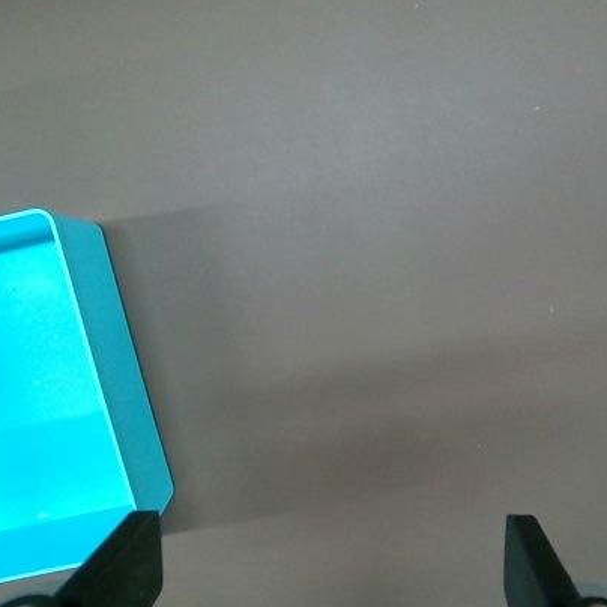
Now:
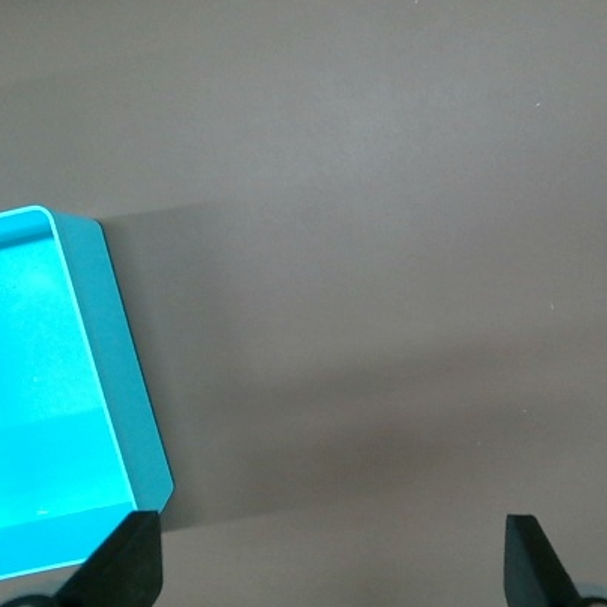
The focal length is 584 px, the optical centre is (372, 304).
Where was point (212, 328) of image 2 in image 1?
[213, 330]
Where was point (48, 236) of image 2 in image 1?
[49, 239]
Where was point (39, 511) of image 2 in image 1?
[40, 514]
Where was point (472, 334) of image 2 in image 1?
[472, 336]
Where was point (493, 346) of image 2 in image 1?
[493, 347]
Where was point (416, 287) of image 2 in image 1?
[416, 289]
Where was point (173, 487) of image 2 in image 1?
[173, 490]
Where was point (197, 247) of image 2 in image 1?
[198, 249]
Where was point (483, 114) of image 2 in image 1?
[482, 117]
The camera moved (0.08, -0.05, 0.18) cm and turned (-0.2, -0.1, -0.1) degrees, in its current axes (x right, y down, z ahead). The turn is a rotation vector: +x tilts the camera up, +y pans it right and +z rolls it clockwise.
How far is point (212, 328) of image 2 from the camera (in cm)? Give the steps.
In image 1: (213, 330)
Lens distortion: small
Corrected for the turn = (213, 330) rotated by (0.2, 0.1, 0.1) degrees = (214, 328)
Disparity in x = 214 - 212 = 2 px, too small to triangulate
Depth ~ 60.1 cm
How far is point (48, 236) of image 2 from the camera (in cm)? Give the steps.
In image 1: (49, 239)
Lens distortion: small
Corrected for the turn = (49, 239) rotated by (0.2, 0.1, 0.1) degrees = (50, 236)
Disparity in x = 50 - 48 = 2 px, too small to triangulate
Depth ~ 59.5 cm
